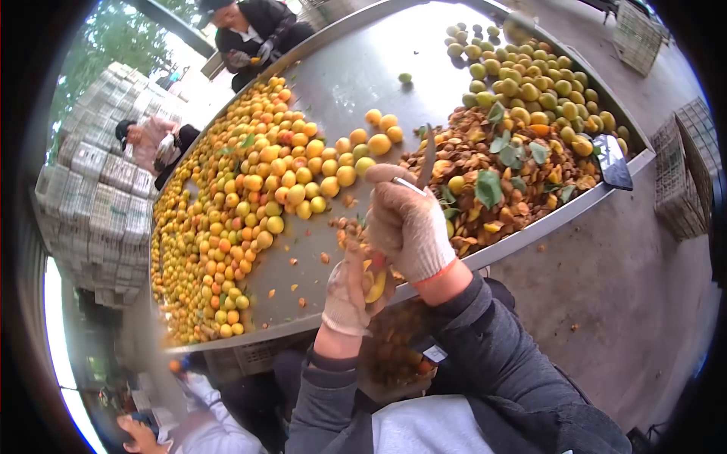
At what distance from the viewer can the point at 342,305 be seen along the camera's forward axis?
26.0cm

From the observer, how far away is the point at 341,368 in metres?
0.28

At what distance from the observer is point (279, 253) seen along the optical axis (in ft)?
1.84

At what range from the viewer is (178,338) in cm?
70.1

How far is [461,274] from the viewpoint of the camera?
0.788 ft

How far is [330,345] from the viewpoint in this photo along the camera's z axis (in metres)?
0.27

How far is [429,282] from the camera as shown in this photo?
24.4 cm

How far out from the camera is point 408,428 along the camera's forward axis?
211 millimetres

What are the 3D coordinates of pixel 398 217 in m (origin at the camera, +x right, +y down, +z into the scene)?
(0.023, -0.012, 0.228)

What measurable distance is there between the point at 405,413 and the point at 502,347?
0.17m

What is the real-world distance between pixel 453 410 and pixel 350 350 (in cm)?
17.2

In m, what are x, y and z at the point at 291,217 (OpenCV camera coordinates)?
(-0.205, -0.030, 0.554)

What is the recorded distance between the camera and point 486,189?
1.092ft

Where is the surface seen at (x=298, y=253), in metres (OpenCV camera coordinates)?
(-0.182, 0.058, 0.539)
